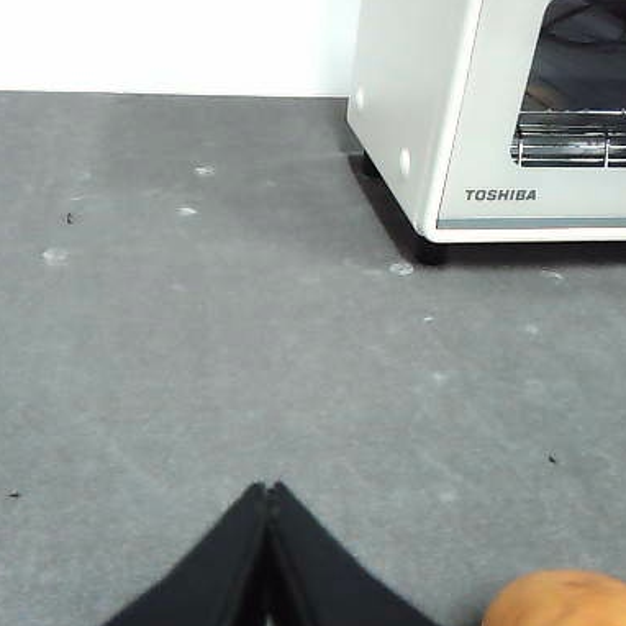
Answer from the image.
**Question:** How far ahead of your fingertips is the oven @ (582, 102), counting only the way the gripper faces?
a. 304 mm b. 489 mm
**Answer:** a

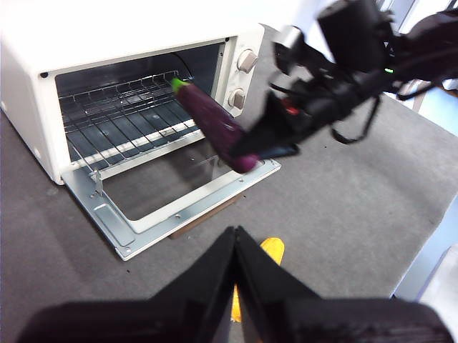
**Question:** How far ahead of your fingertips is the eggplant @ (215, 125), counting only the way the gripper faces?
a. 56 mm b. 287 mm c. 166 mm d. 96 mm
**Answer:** b

